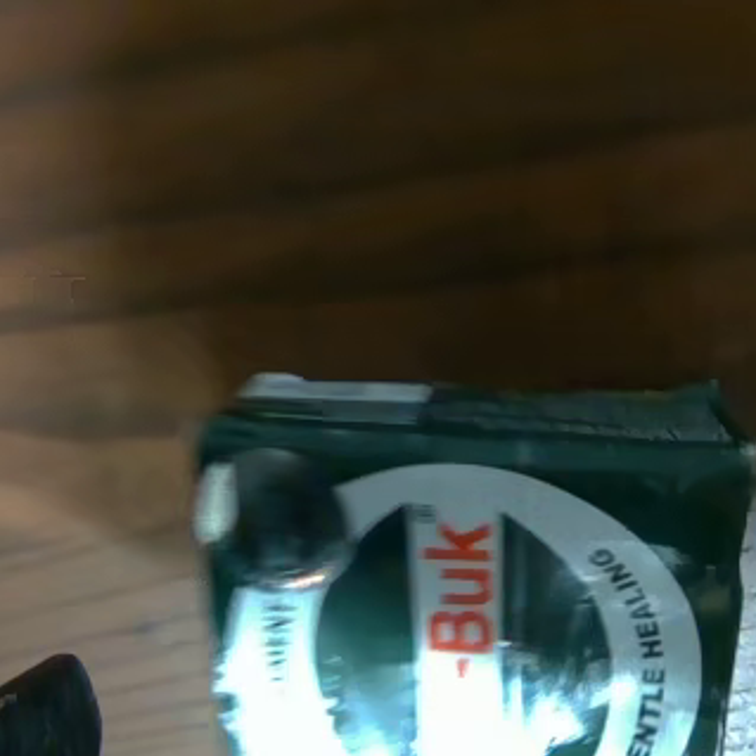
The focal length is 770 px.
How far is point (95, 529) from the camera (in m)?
0.117
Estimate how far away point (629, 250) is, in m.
0.099
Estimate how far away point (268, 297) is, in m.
0.105
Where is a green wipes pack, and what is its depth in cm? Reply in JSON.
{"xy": [470, 543], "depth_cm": 8.2}
